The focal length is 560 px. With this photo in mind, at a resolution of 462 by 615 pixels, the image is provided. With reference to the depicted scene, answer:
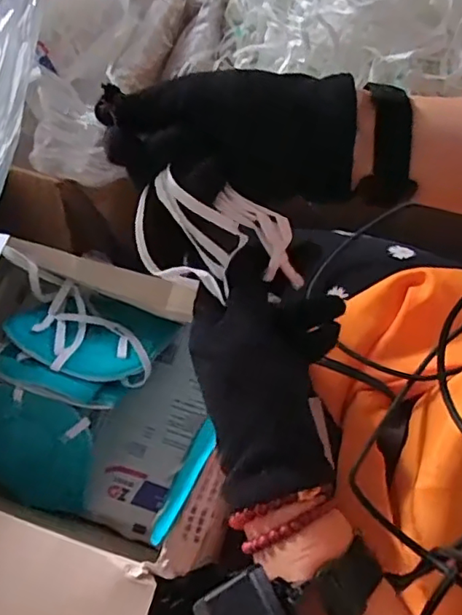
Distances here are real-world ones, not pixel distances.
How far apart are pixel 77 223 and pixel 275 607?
0.483 metres

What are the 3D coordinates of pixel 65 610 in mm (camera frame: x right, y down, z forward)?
(-105, 198, 387)

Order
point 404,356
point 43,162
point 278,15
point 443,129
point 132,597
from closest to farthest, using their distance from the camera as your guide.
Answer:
1. point 443,129
2. point 132,597
3. point 404,356
4. point 43,162
5. point 278,15

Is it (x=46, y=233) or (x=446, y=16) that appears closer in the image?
(x=446, y=16)

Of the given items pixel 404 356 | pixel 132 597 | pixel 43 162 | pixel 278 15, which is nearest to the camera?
pixel 132 597

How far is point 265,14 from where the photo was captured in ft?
1.992

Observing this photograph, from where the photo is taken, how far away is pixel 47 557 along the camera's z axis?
39.2 centimetres

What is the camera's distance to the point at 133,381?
0.475 meters

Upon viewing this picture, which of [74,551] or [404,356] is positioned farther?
[404,356]

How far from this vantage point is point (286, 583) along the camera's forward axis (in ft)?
0.914

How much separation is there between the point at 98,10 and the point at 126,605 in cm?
64.6

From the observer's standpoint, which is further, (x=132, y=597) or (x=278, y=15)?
(x=278, y=15)

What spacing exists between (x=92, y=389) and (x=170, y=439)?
0.091 meters

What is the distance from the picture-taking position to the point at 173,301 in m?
0.460

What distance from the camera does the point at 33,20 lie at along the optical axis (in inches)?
16.87

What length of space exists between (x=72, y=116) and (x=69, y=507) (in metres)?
0.364

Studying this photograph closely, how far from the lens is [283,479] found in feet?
0.971

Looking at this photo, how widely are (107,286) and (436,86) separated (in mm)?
371

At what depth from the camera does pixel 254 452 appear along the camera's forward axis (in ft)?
0.990

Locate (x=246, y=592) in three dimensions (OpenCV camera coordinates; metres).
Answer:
(0.009, 0.129, 0.261)

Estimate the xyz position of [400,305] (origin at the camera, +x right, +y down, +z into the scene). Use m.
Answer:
(0.151, -0.002, 0.479)

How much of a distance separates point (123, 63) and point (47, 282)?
0.867ft

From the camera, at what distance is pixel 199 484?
404 mm
